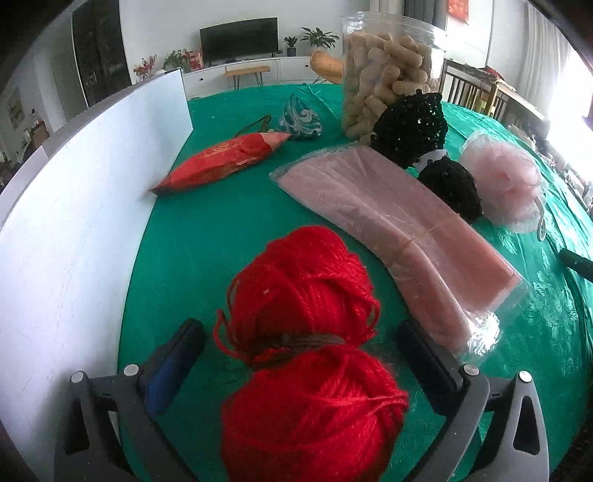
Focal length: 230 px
From where this photo was taken, how far away is the point at (275,69)?
A) 2703 millimetres
B) 1871 millimetres
C) 3905 millimetres
Answer: B
the depth at the point at (297,254)?
A) 45 millimetres
B) 87 millimetres
C) 12 millimetres
D) 23 millimetres
Answer: B
If you measured from the camera, would the point at (340,81) or the point at (406,236) be closer?
A) the point at (340,81)
B) the point at (406,236)
Answer: B
Say the depth of the point at (236,134).
A) 116 millimetres
B) 254 millimetres
Answer: B
The point at (236,134) and the point at (406,236): distance?
A) 240 millimetres
B) 2122 millimetres
C) 1026 millimetres
D) 496 millimetres
Answer: A
Depth-wise, which is further back, the point at (420,112) or the point at (254,166)?
A) the point at (254,166)
B) the point at (420,112)
Answer: A
Can you estimate how far the point at (340,81) is from the point at (420,112)?
A) 1111 millimetres
B) 1729 millimetres
Answer: B
